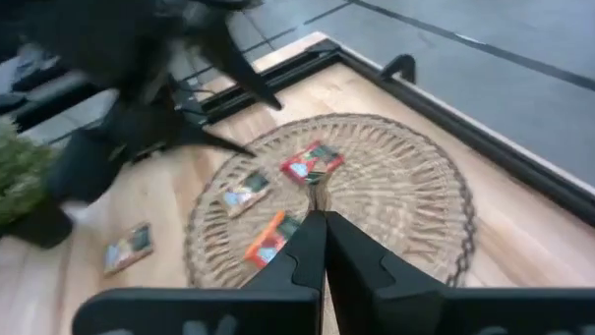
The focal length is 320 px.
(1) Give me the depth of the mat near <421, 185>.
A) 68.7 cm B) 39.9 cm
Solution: B)
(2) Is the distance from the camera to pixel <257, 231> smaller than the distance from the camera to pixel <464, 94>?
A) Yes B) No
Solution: A)
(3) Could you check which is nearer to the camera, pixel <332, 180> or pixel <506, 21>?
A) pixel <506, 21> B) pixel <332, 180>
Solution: B)
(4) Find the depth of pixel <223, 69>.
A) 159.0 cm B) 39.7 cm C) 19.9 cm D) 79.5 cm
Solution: C)
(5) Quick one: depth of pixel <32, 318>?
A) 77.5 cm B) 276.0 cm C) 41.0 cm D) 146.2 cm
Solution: C)
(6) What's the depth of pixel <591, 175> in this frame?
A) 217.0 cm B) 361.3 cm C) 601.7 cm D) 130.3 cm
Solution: D)
